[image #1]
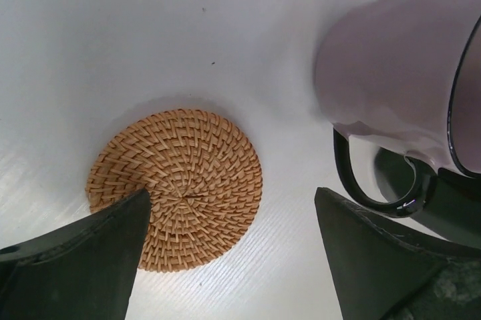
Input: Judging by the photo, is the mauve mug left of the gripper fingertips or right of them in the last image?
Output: Right.
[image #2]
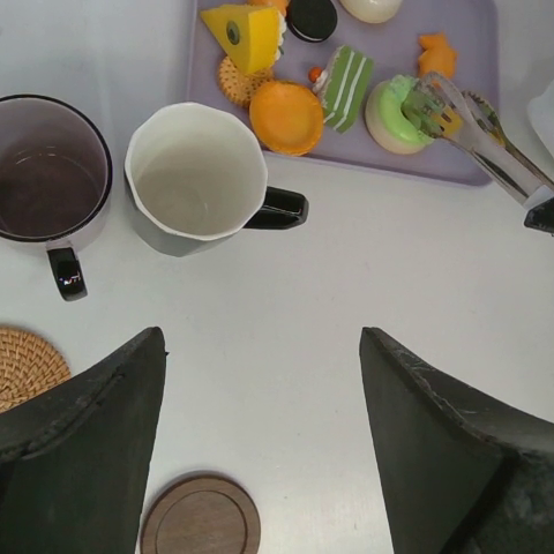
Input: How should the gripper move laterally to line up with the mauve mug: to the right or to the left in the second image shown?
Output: Left.
